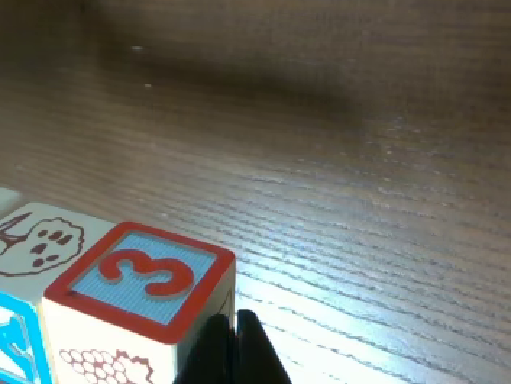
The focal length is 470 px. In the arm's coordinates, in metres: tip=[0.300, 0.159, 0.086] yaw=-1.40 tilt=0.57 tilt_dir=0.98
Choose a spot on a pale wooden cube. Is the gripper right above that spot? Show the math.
Pale wooden cube: pixel (131, 303)
Where the gripper would land: (325, 260)
Offset right in the picture ~ -0.013 m
Offset up in the picture ~ 0.010 m, ignoring height (the point only appears below the landing spot because of the viewpoint)
Picture right, in the arm's axes = (cos(yaw), sin(yaw)) = (cos(-1.40), sin(-1.40)) = (0.170, -0.985)
Picture up, in the arm's axes = (-sin(yaw), cos(yaw)) = (0.985, 0.170)
Move = offset right * picture right + offset up * picture up = -0.013 * (0.170, -0.985) + 0.010 * (0.985, 0.170) = (0.008, 0.015) m
New position = tip + move = (0.300, 0.159) + (0.008, 0.015) = (0.308, 0.174) m
Distance to move = sqrt(0.008**2 + 0.015**2) = 0.017 m
Lined up (within 0.02 m)? 0.017 < 0.02, so yes
